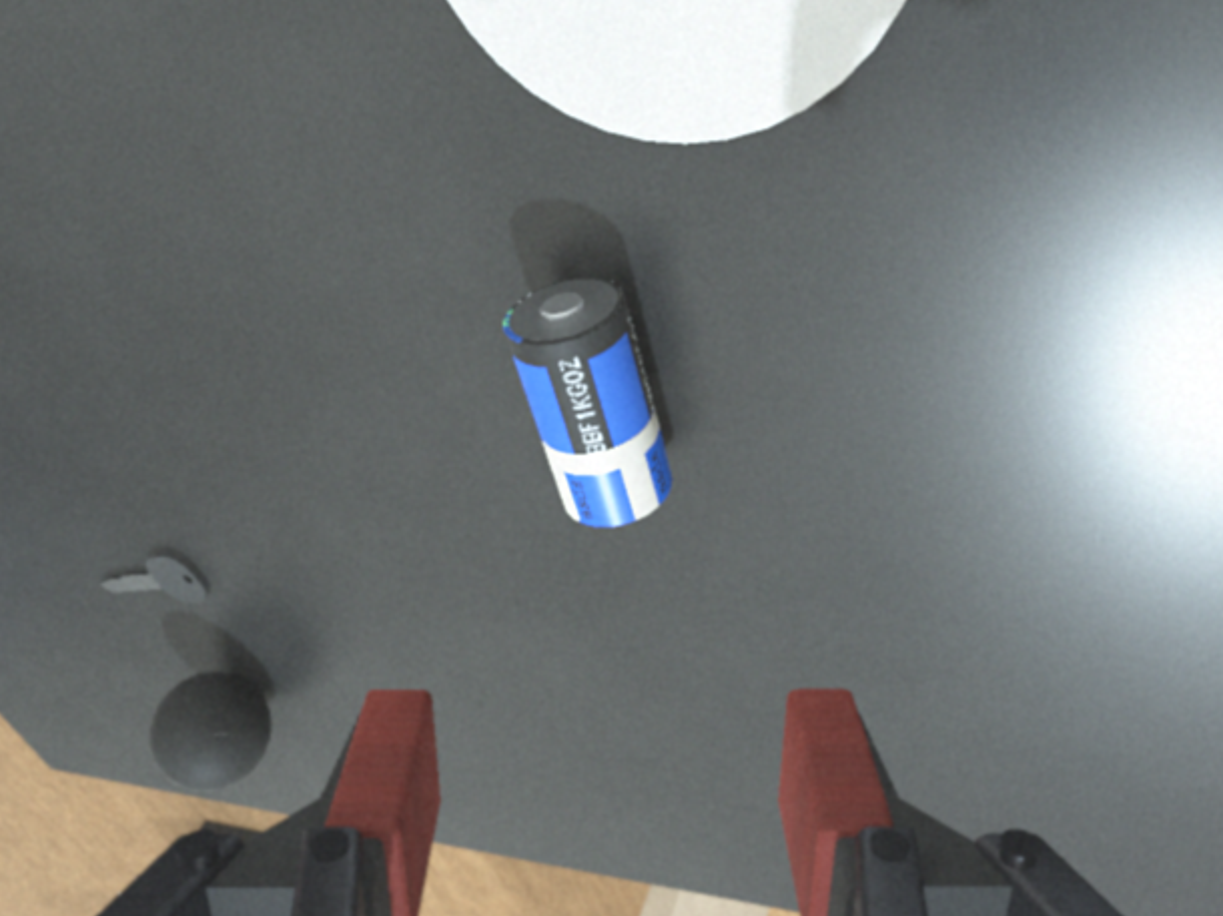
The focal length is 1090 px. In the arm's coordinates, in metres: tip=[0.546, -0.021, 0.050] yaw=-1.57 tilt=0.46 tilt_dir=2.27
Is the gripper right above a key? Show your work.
Key: pixel (165, 576)
Spot straight below the gripper: (780, 347)
Offset right in the picture ≈ -0.203 m
Offset up in the picture ≈ -0.154 m
Picture right, in the arm's axes = (cos(yaw), sin(yaw)) = (cos(-1.57), sin(-1.57)) = (0.001, -1.000)
Picture up, in the arm's axes = (-sin(yaw), cos(yaw)) = (1.000, 0.001)
Move = offset right × picture right + offset up × picture up = -0.203 × (0.001, -1.000) + (-0.154) × (1.000, 0.001) = (-0.154, 0.203) m
Target = tip + move = (0.546, -0.021) + (-0.154, 0.203) = (0.392, 0.182) m
Length of the move = √((-0.154)² + 0.203²) = 0.255 m
Lined up (within 0.02 m)? 0.255 ≥ 0.02, so no
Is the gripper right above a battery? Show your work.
Battery: pixel (590, 399)
Spot straight below the gripper: (780, 347)
Offset right in the picture ≈ -0.034 m
Offset up in the picture ≈ -0.006 m
Picture right, in the arm's axes = (cos(yaw), sin(yaw)) = (cos(-1.57), sin(-1.57)) = (0.001, -1.000)
Picture up, in the arm's axes = (-sin(yaw), cos(yaw)) = (1.000, 0.001)
Move = offset right × picture right + offset up × picture up = -0.034 × (0.001, -1.000) + (-0.006) × (1.000, 0.001) = (-0.006, 0.034) m
Target = tip + move = (0.546, -0.021) + (-0.006, 0.034) = (0.540, 0.013) m
Length of the move = √((-0.006)² + 0.034²) = 0.035 m
Lined up (within 0.02 m)? 0.035 ≥ 0.02, so no
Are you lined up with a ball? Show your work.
Ball: pixel (209, 730)
Spot straight below the gripper: (780, 347)
Offset right in the picture ≈ -0.178 m
Offset up in the picture ≈ -0.197 m
Picture right, in the arm's axes = (cos(yaw), sin(yaw)) = (cos(-1.57), sin(-1.57)) = (0.001, -1.000)
Picture up, in the arm's axes = (-sin(yaw), cos(yaw)) = (1.000, 0.001)
Move = offset right × picture right + offset up × picture up = -0.178 × (0.001, -1.000) + (-0.197) × (1.000, 0.001) = (-0.197, 0.178) m
Target = tip + move = (0.546, -0.021) + (-0.197, 0.178) = (0.349, 0.157) m
Length of the move = √((-0.197)² + 0.178²) = 0.266 m
Lined up (within 0.02 m)? 0.266 ≥ 0.02, so no
